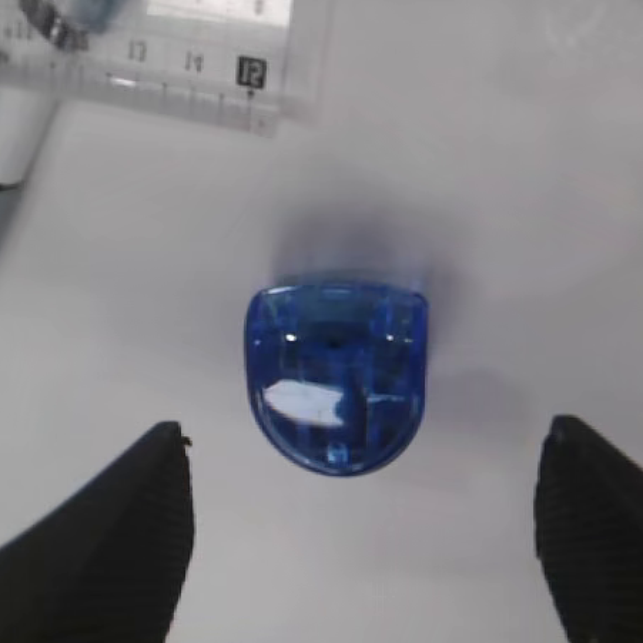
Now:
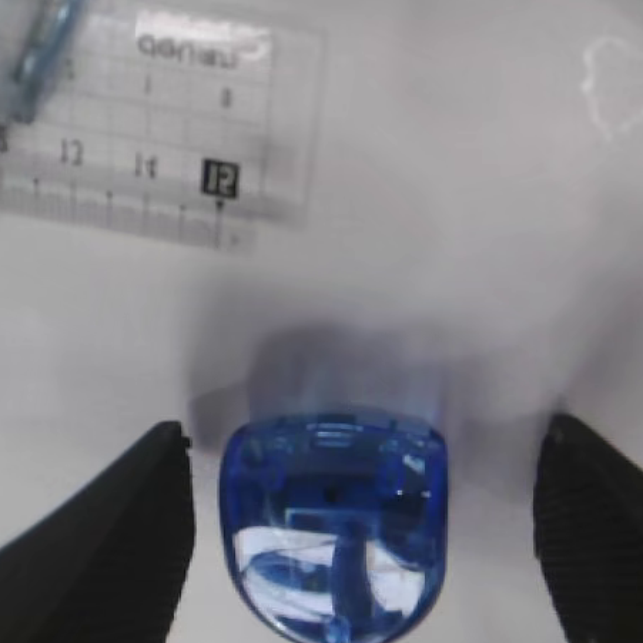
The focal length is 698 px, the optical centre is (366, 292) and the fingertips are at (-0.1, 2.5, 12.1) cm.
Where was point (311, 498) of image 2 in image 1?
[318, 346]
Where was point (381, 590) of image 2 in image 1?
[373, 421]
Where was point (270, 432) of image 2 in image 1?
[285, 292]
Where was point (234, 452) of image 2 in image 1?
[256, 309]
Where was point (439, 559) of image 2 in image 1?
[421, 396]
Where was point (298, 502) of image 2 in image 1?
[307, 347]
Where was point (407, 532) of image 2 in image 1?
[394, 371]
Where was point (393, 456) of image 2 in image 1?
[384, 308]
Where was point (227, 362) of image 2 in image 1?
[252, 241]
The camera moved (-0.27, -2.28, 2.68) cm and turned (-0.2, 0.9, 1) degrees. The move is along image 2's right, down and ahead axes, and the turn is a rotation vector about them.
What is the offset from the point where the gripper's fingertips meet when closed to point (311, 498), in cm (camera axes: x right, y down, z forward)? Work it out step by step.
In image 1: (318, 346)
Lens distortion: small
Corrected for the turn = (318, 346) rotated by (0.2, -0.9, -1) degrees = (308, 345)
Disparity in y = 345 - 498 = -153 px
Pixels from centre = 345 - 292 = 53 px
Depth = (focal length × move down - pixels from centre × move ahead) / disparity = (698 × (-2.28) - 53 × 2.68) / (-153) = (-1591.44 - 142.04) / (-153) = -1733.48 / (-153) = 11.3 cm
Right of the camera = (x - centre x) × depth / focal length = (311 - 366) × 11.3 / 698 = -0.9 cm
Down from the camera = (y - centre y) × depth / focal length = (498 - 292) × 11.3 / 698 = 3.3 cm
Offset = (right, down, depth) - fingertips = (-0.9, 3.3, 11.3) - (-0.1, 2.5, 12.1) = (-0.8, 0.8, -0.8) cm
Is that point where the fingertips would close? yes
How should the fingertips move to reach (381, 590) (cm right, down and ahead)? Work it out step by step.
In image 1: (373, 421)
Lens distortion: small
Corrected for the turn = (373, 421) rotated by (0.2, -0.9, -1) degrees = (364, 418)
Disparity in y = 418 - 590 = -172 px
Pixels from centre = 418 - 292 = 126 px
Depth = (focal length × move down - pixels from centre × move ahead) / disparity = (698 × (-2.28) - 126 × 2.68) / (-172) = (-1591.44 - 337.68) / (-172) = -1929.12 / (-172) = 11.2 cm
Right of the camera = (x - centre x) × depth / focal length = (381 - 366) × 11.2 / 698 = 0.2 cm
Down from the camera = (y - centre y) × depth / focal length = (590 - 292) × 11.2 / 698 = 4.8 cm
Offset = (right, down, depth) - fingertips = (0.2, 4.8, 11.2) - (-0.1, 2.5, 12.1) = (0.3, 2.3, -0.9) cm
Is that point where the fingertips would close? maybe
